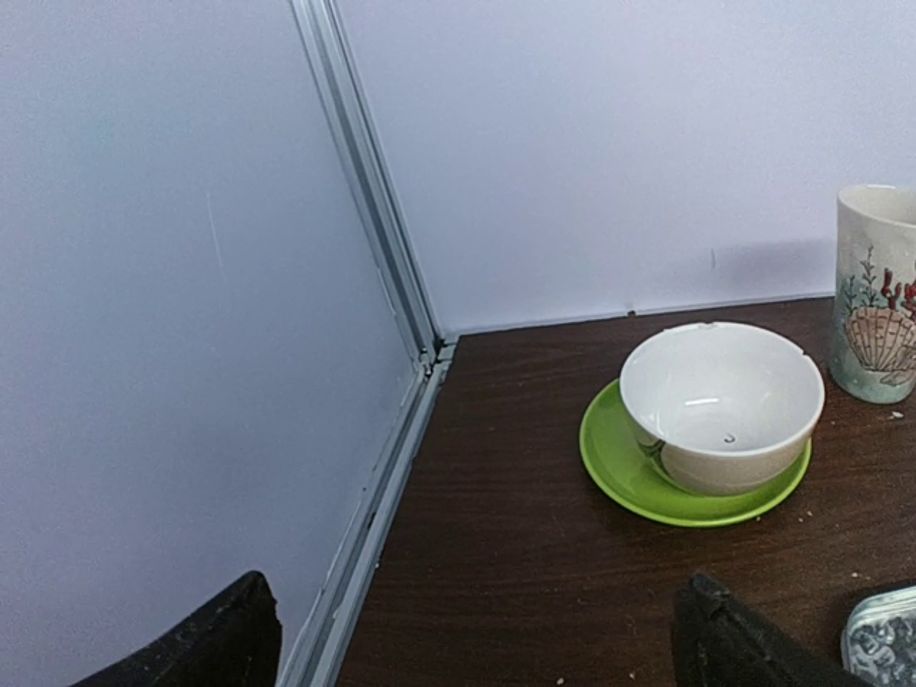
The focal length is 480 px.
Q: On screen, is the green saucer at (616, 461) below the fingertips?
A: no
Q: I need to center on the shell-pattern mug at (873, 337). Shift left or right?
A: right
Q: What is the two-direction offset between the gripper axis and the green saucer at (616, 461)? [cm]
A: 8.7 to the right, 8.9 down
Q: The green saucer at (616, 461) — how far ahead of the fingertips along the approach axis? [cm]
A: 16.9
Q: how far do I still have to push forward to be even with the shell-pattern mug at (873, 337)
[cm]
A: 16.5
